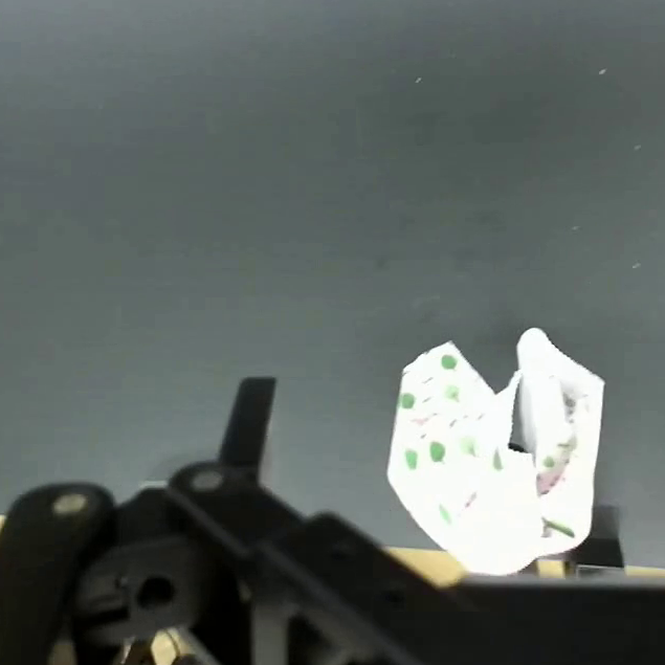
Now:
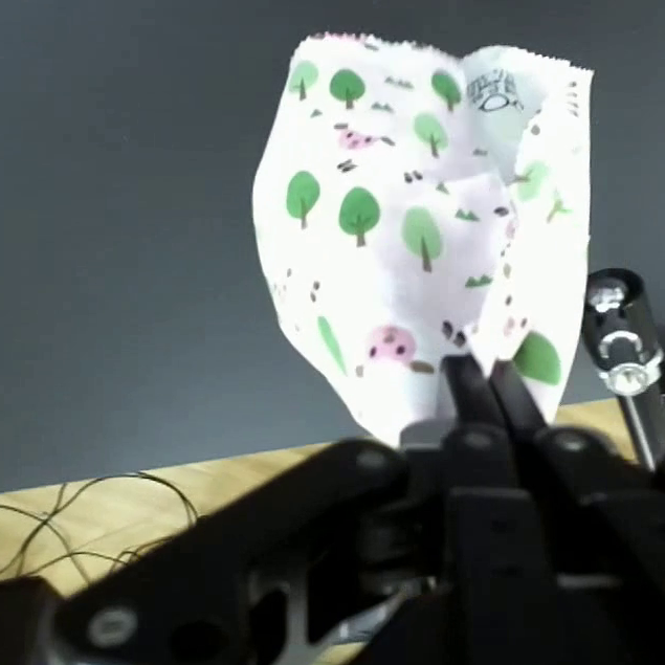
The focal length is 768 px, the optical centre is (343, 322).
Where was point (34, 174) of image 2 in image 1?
[102, 261]
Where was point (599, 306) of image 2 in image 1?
hidden
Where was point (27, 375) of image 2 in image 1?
[46, 417]
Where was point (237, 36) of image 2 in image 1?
[284, 198]
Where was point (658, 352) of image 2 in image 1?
hidden
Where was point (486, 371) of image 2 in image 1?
moved
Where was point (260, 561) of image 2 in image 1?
on the gripper
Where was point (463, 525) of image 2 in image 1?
on the gripper
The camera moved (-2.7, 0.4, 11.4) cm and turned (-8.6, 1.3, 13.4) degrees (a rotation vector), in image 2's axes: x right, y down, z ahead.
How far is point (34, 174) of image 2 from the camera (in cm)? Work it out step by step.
Same point in image 1: (102, 261)
Lens distortion: small
Without the rotation = (102, 261) rotated by (8.6, -1.3, -13.4) degrees = (57, 205)
Parallax in y = 205 - 174 = 31 px
Pixels from centre = 205 - 322 = -117 px
Depth = (focal length * move down - pixels from centre * move ahead) / parallax = (768 * 0.4 - (-117) * 11.4) / 31 = (307.2 - (-1333.8)) / 31 = 1641 / 31 = 52.9 cm
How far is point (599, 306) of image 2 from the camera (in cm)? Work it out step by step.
Same point in image 1: hidden, so can't triangulate
Depth by eye ~ 57.7 cm
